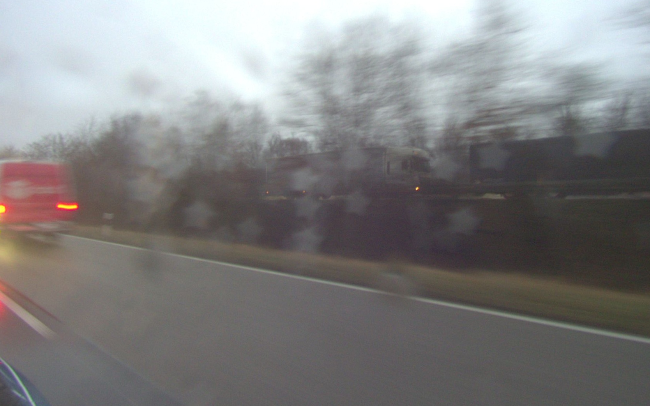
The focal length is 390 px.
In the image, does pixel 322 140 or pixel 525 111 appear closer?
pixel 525 111

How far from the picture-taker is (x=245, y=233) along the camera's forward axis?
637 inches

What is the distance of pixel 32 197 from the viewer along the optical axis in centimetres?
1052

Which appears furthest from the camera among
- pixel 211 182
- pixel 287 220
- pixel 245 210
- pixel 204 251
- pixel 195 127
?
pixel 195 127

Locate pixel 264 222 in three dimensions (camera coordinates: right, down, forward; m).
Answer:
(-2.35, 0.75, 15.27)

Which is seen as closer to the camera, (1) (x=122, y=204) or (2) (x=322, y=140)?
(2) (x=322, y=140)

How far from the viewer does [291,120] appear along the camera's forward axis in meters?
17.6

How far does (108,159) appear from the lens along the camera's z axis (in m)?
29.7

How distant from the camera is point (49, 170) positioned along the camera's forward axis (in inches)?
426

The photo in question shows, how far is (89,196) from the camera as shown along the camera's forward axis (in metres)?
11.6

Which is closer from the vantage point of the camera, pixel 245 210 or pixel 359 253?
pixel 359 253

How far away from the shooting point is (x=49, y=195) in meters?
10.8

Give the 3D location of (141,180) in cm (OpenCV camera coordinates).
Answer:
(-1025, -124, 2180)

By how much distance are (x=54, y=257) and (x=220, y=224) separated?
23.4 ft

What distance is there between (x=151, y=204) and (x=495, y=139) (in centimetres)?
1780

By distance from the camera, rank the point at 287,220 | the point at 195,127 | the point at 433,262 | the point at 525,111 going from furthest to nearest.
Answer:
1. the point at 195,127
2. the point at 287,220
3. the point at 433,262
4. the point at 525,111

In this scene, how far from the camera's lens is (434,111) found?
14.0m

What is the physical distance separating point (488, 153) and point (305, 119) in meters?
10.5

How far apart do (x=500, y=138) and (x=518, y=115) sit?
1.62m

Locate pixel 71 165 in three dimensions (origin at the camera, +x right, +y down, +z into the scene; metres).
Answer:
(-7.28, -1.05, 11.26)

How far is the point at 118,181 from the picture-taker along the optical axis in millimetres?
26258

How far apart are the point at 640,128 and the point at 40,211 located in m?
16.3

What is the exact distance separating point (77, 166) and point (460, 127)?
1131 cm
